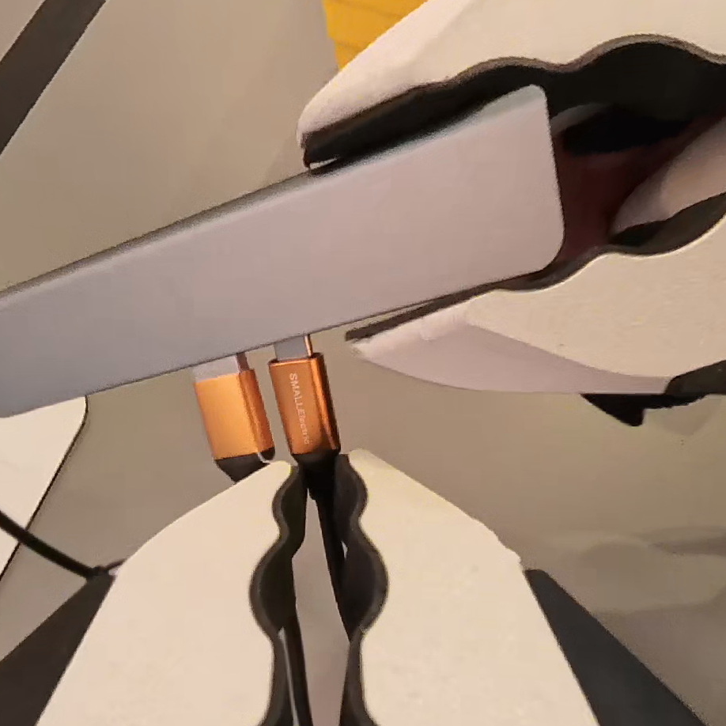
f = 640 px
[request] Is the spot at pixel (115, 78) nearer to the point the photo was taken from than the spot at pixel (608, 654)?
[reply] No.
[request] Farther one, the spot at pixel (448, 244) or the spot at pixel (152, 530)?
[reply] The spot at pixel (152, 530).
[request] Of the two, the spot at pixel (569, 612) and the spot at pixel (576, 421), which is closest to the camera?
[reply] The spot at pixel (569, 612).
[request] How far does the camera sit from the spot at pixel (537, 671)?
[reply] Approximately 7.3 cm.
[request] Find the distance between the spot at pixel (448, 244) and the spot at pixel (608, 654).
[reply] Approximately 7.1 cm.
